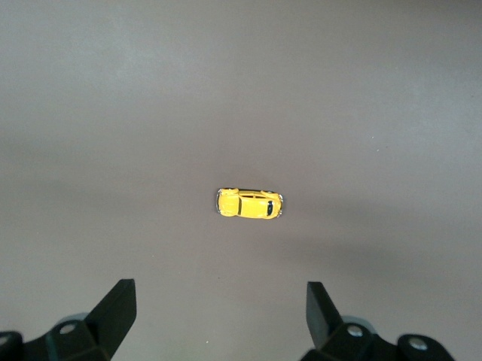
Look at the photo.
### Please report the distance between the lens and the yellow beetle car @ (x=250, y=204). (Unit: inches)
That's 18.7 inches.

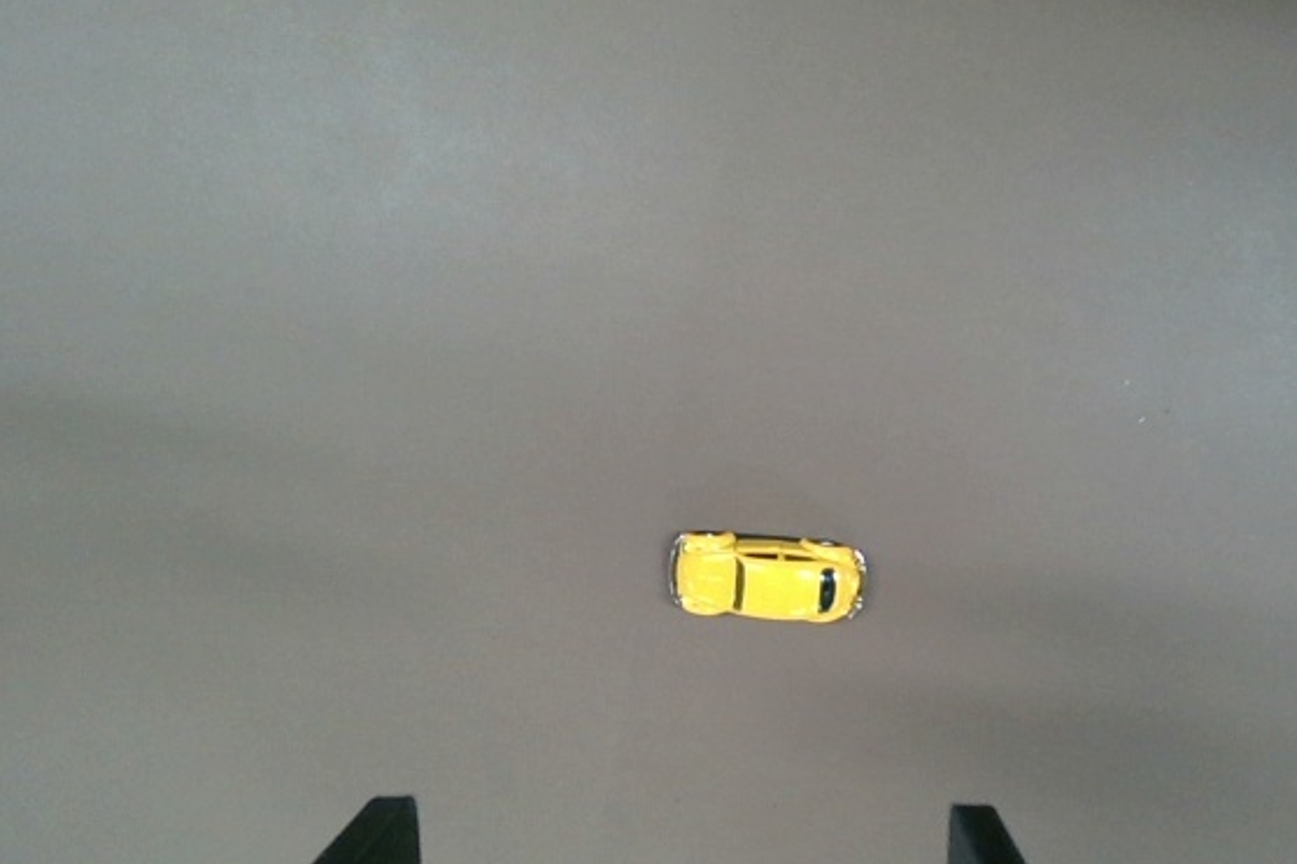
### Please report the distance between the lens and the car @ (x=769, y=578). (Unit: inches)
That's 19.7 inches.

